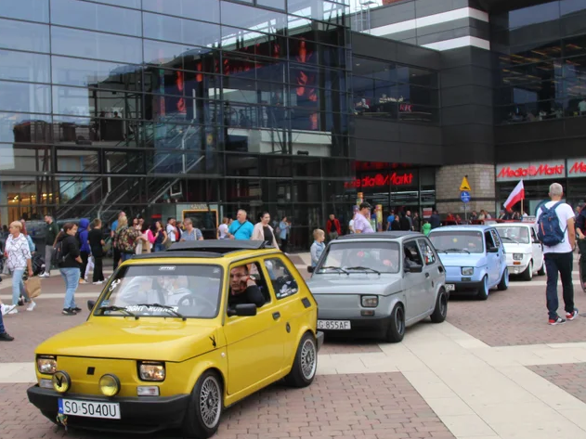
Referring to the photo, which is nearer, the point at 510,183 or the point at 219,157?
the point at 219,157

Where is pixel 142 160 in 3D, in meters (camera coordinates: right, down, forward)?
(-5.40, -2.13, 26.29)

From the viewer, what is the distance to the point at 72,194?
2436cm

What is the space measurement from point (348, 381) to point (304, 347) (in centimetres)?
71

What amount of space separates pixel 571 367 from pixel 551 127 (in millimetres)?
34258

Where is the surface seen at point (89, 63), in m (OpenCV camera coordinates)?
(-7.03, -5.38, 25.35)

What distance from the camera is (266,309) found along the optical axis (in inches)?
283

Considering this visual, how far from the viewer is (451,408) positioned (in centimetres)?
696

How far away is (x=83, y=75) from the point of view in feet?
82.7

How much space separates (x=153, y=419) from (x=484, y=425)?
9.29ft

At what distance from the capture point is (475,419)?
6.57 meters

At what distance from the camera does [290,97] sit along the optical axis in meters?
31.7

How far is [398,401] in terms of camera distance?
730 cm

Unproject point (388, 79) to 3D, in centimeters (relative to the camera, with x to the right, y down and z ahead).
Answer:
(480, -709, 3843)

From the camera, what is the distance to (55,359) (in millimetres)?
5920

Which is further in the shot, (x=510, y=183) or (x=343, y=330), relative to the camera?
(x=510, y=183)

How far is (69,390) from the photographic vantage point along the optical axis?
584cm

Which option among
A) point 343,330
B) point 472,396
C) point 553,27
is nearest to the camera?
point 472,396

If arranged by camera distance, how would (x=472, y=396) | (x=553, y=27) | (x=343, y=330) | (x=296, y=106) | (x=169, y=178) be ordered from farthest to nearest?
(x=553, y=27) > (x=296, y=106) > (x=169, y=178) > (x=343, y=330) > (x=472, y=396)

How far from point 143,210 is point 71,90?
15.6 feet

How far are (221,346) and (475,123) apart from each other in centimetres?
3636

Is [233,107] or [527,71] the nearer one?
[233,107]

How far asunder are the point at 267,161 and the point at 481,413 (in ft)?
80.0
